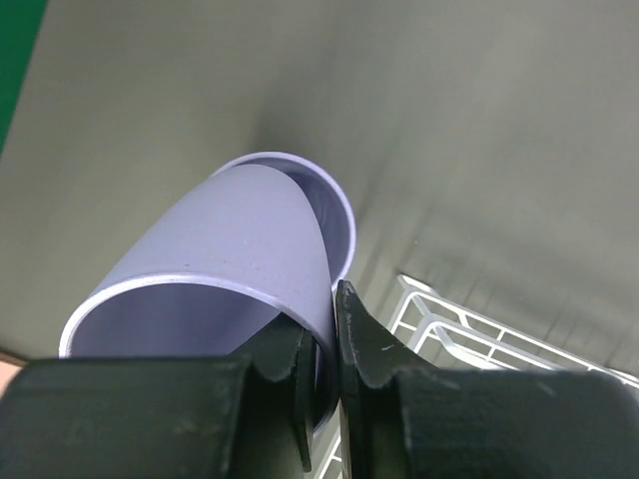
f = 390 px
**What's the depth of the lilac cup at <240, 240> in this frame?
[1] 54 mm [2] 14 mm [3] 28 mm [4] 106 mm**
4

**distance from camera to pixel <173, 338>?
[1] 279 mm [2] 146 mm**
2

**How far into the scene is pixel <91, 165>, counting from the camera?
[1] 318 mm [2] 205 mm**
1

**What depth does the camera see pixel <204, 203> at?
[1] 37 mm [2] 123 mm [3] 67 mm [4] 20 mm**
2

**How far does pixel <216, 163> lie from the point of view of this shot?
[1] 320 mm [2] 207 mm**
1

